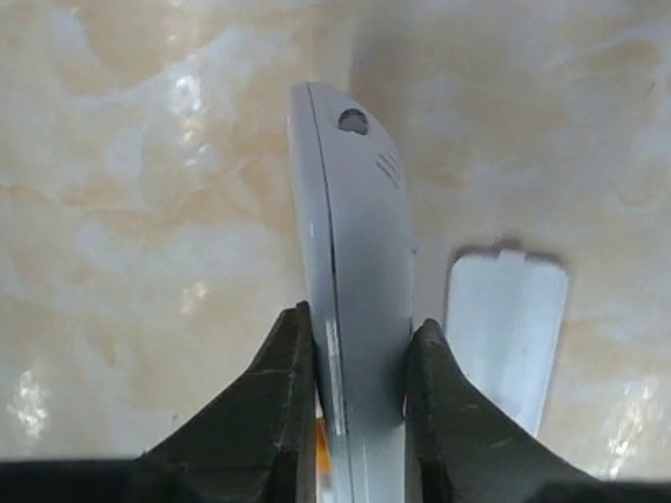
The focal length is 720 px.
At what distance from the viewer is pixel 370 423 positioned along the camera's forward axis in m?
0.137

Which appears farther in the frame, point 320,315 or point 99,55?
point 99,55

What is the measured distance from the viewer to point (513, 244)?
170 millimetres

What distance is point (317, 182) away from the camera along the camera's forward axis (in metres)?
0.123

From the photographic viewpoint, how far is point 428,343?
0.414 feet

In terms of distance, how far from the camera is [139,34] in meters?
0.161

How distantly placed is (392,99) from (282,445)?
9.0cm

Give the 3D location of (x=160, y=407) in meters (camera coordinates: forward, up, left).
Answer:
(0.229, -0.049, 0.055)

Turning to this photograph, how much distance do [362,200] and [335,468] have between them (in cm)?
5.6

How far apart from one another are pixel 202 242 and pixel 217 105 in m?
0.039

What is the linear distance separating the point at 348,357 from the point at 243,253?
0.067 meters

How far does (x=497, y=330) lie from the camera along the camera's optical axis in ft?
0.604

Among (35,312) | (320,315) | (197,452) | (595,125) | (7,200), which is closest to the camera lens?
(197,452)

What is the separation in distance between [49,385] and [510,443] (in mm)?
189

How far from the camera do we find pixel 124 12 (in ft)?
0.520

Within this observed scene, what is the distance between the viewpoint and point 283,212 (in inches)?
7.03

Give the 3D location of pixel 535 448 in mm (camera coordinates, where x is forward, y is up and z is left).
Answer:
(84, -23, -24)

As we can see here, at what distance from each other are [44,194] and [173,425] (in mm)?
85

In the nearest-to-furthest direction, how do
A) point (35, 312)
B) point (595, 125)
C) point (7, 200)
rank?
point (595, 125), point (7, 200), point (35, 312)

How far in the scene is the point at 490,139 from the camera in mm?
156

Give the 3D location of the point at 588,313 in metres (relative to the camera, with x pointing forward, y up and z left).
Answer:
(0.176, -0.015, -0.063)

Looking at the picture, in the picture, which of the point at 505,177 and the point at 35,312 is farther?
the point at 35,312

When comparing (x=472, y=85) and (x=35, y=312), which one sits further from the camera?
(x=35, y=312)
